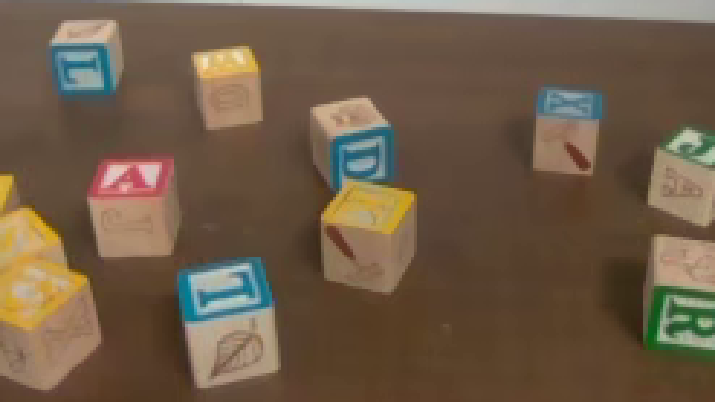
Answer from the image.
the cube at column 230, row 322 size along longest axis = 41 millimeters
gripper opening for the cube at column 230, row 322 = 29 millimeters
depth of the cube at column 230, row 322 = 321 millimeters
